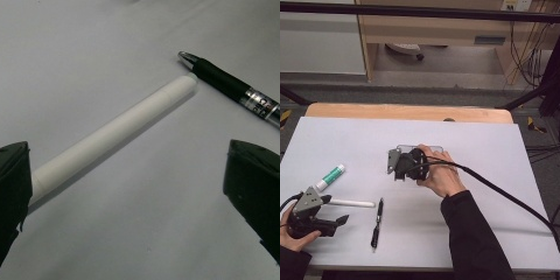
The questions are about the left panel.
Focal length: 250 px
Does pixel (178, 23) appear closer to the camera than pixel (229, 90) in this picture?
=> No
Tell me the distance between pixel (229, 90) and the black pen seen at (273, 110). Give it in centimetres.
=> 2.8cm
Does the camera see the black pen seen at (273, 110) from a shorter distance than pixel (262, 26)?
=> Yes
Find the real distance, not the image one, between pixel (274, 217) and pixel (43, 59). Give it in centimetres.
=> 16.8cm
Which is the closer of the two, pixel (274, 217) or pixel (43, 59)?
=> Pixel (274, 217)
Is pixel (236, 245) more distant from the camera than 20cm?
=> No
